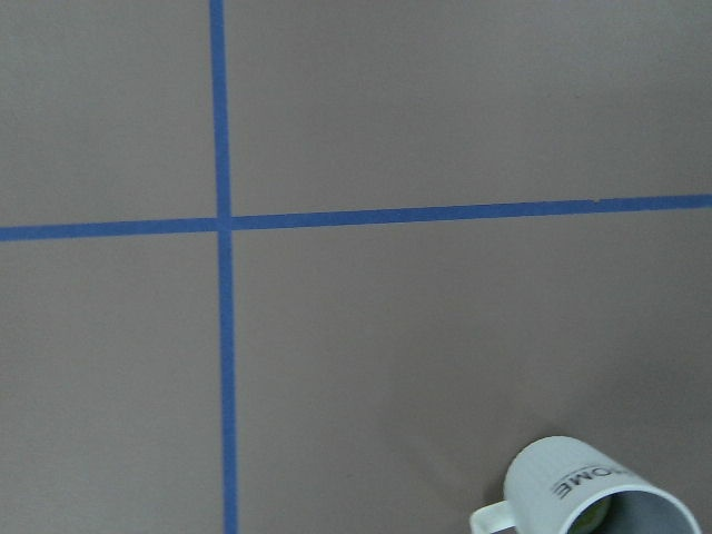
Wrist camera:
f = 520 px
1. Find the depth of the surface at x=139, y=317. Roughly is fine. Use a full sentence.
The range from the camera to the surface at x=139, y=317 is 0.36 m.
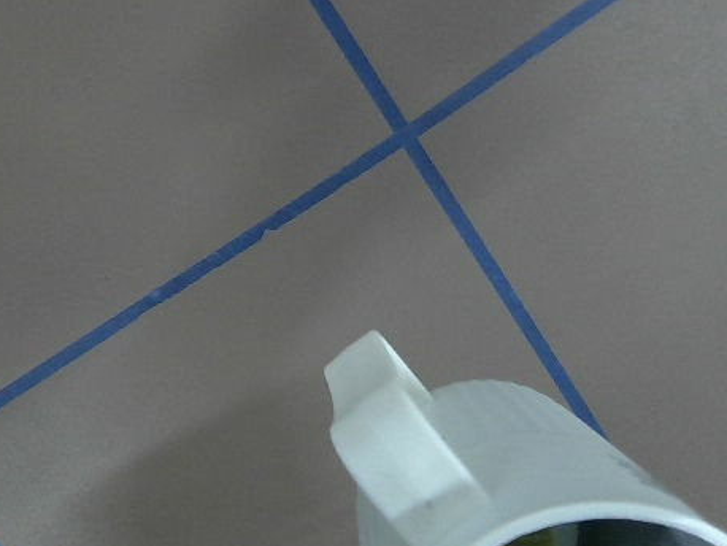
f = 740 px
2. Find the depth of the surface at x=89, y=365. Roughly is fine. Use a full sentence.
The range from the camera to the surface at x=89, y=365 is 0.47 m.
